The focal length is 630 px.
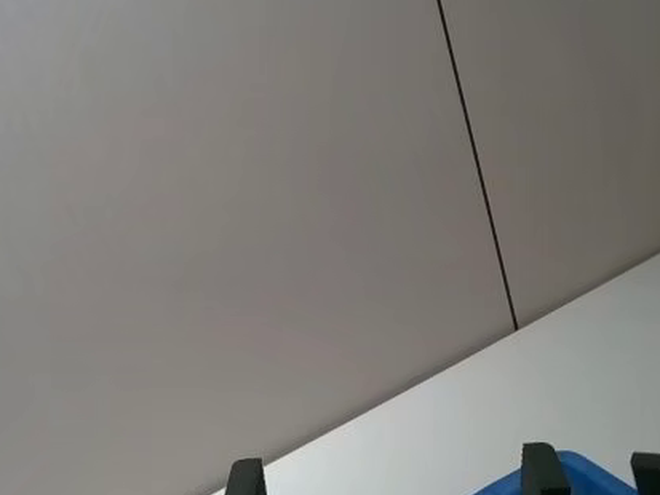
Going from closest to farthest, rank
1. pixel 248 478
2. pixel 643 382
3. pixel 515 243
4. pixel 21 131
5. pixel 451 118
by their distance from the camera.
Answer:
pixel 248 478
pixel 21 131
pixel 643 382
pixel 451 118
pixel 515 243

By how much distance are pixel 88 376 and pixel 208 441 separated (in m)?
0.113

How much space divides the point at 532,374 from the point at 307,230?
23.9 cm

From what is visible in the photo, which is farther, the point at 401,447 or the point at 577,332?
the point at 577,332

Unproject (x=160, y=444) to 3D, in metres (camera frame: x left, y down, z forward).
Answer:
(0.135, 0.159, 0.508)

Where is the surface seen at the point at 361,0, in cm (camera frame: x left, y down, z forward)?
(-2.7, -20.8, 53.3)

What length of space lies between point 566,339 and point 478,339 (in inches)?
3.34

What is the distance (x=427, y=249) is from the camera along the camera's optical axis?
589 millimetres

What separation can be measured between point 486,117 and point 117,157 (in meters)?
0.335

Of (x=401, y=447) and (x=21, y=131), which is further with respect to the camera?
(x=401, y=447)

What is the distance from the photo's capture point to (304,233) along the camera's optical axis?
0.538m

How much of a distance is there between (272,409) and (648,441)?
298 mm

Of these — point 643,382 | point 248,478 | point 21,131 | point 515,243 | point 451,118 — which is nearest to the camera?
point 248,478

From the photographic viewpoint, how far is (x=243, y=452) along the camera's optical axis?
21.28 inches

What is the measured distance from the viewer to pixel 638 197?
688 mm

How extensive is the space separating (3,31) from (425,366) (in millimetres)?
443

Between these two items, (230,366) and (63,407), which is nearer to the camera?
(63,407)

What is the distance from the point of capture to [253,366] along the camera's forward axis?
0.534 meters

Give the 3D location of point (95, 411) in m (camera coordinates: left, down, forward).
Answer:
(0.178, 0.125, 0.482)

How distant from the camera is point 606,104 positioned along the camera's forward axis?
25.51 inches

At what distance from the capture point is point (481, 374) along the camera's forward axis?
58.0cm

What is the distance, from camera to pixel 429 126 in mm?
573

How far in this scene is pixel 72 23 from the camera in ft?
1.476
